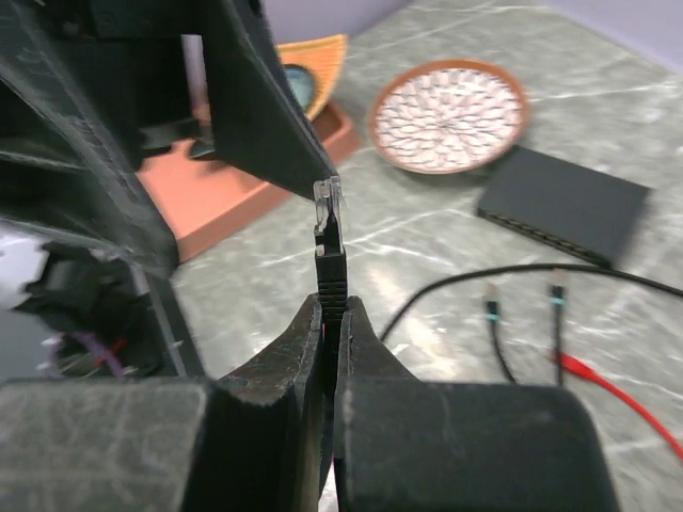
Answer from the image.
Seen from the camera, point <513, 65> lies at a depth of 24.2 inches.
Point <636, 93> has a depth from the camera of 21.2 inches.
Point <665, 194> is at a depth of 18.3 inches.
